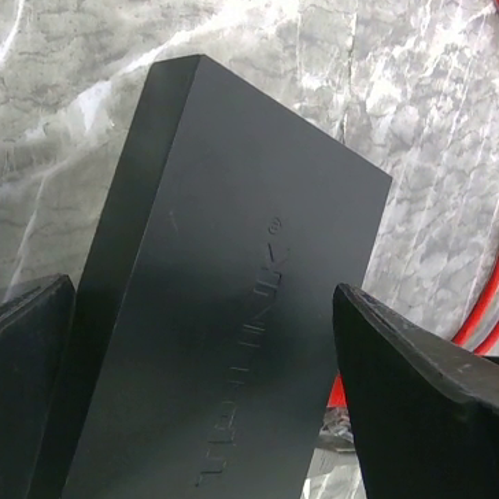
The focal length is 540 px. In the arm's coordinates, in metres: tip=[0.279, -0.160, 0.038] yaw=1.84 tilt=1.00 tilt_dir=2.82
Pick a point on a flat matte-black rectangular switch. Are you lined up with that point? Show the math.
Flat matte-black rectangular switch: at (236, 254)
Where the gripper would land if it went straight down: (198, 293)
Offset right in the picture ≈ 0.013 m
Offset up in the picture ≈ 0.010 m
Picture right, in the arm's axes = (cos(yaw), sin(yaw)) = (cos(1.84), sin(1.84)) = (-0.266, 0.964)
Picture up, in the arm's axes = (-sin(yaw), cos(yaw)) = (-0.964, -0.266)
Move = offset right × picture right + offset up × picture up = 0.013 × (-0.266, 0.964) + 0.010 × (-0.964, -0.266) = (-0.013, 0.010) m
Target = tip + move = (0.279, -0.160) + (-0.013, 0.010) = (0.266, -0.150) m
Length of the move = √((-0.013)² + 0.010²) = 0.016 m
Lined up (within 0.02 m)? 0.016 < 0.02, so yes
